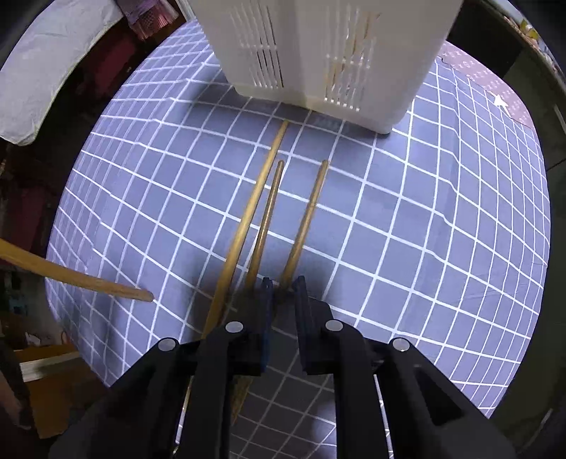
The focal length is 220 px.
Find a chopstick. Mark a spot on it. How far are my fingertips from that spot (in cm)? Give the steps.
Where the fingertips would meet: pixel (283, 293), depth ≈ 12.9 cm
Chopstick: pixel (307, 211), depth ≈ 13.6 cm
Forward = object depth - fingertip depth = 13.6 - 12.9 = 0.7 cm
Right of the fingertips ≈ 1.5 cm
Down from the fingertips ≈ -5.0 cm
Total distance = √(forward² + right² + down²) = √(0.7² + 1.5² + (-5.0)²) = 5.3 cm
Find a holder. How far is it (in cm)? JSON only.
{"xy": [318, 53], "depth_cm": 8.6}
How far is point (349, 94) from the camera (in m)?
0.11
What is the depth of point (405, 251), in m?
0.12
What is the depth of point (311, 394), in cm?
11.8
